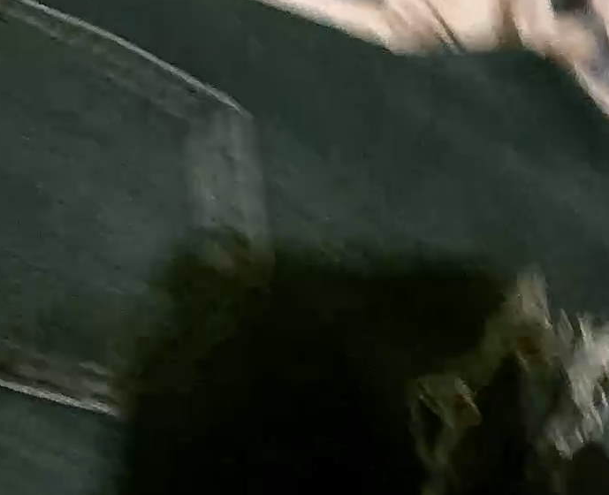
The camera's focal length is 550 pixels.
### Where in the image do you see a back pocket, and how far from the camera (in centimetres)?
(37, 214), 12.4 cm

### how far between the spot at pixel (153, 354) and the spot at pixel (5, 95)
Straight-line distance, the spot at pixel (153, 354) to the spot at pixel (5, 95): 8.2 cm.

